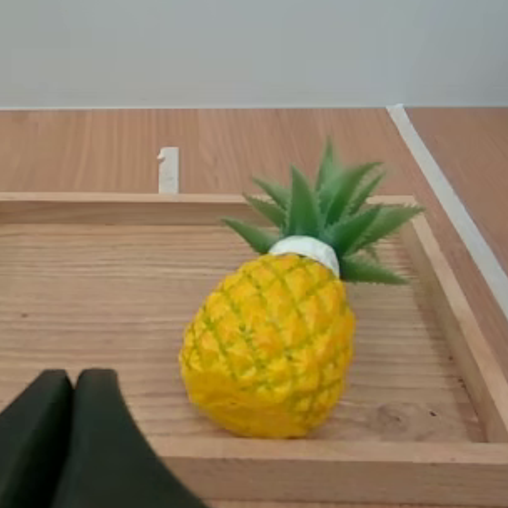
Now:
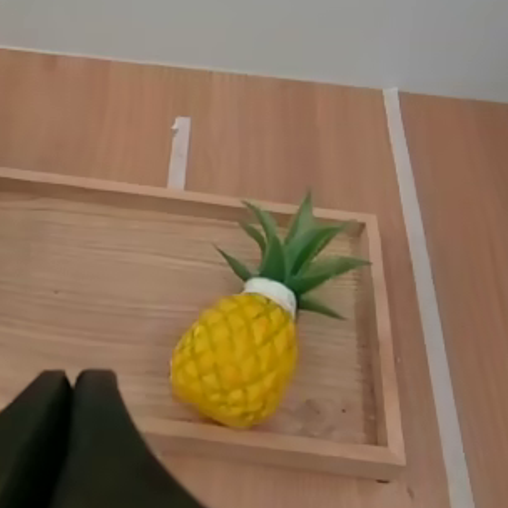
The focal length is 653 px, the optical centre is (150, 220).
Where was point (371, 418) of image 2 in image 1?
[474, 420]
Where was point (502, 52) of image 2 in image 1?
[507, 45]
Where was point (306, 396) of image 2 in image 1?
[376, 403]
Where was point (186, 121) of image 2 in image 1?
[173, 150]
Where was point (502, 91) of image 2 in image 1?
out of view
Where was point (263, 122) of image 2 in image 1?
[260, 144]
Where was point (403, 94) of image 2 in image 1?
[409, 109]
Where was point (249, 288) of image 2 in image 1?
[275, 251]
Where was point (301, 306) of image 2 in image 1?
[346, 272]
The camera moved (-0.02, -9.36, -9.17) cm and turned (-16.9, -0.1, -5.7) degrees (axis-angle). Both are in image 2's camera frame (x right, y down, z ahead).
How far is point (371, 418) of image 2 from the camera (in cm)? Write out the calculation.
Same point in image 1: (474, 420)
Lens distortion: small
Corrected for the turn = (474, 420) rotated by (16.9, 0.1, 5.7) degrees = (448, 251)
Shift in y = 251 - 418 = -167 px
Pixels from centre = 251 - 220 = 31 px
Depth = (focal length * move down - pixels from centre * move ahead) / shift = (653 * (-9.36) - 31 * (-9.17)) / (-167) = (-6112.08 - (-284.27)) / (-167) = -5827.81 / (-167) = 34.9 cm
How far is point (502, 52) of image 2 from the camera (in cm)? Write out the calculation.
Same point in image 1: (507, 45)
Lens distortion: small
Corrected for the turn = (507, 45) rotated by (16.9, 0.1, 5.7) degrees = (582, -142)
Shift in y = -142 - 52 = -194 px
Pixels from centre = -142 - 220 = -362 px
Depth = (focal length * move down - pixels from centre * move ahead) / shift = (653 * (-9.36) - (-362) * (-9.17)) / (-194) = (-6112.08 - 3319.54) / (-194) = -9431.62 / (-194) = 48.6 cm
